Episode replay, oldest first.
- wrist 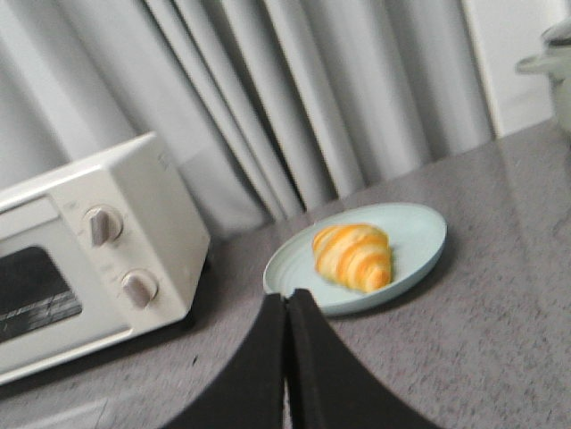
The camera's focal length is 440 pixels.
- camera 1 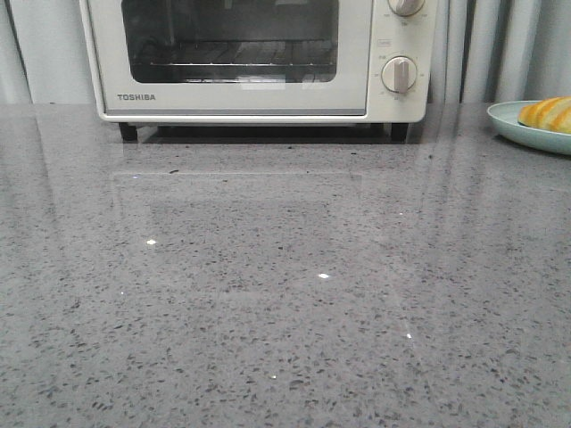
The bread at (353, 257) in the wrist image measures 8.2 cm across.
